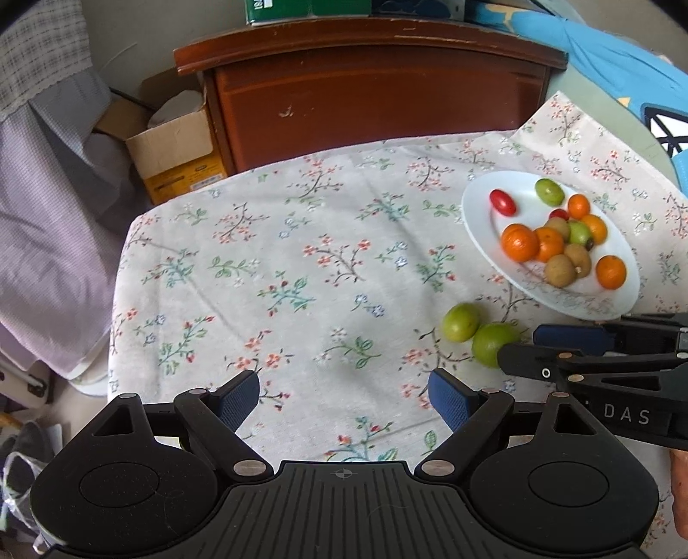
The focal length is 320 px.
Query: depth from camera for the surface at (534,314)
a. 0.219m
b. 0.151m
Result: a
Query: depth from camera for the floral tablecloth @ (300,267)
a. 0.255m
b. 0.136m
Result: a
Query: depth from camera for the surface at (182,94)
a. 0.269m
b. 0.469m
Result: b
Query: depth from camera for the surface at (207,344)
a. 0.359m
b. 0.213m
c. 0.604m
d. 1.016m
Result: b
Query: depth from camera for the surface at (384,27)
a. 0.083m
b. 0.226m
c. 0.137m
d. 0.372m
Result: b
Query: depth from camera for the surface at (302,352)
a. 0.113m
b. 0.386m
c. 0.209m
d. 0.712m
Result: c
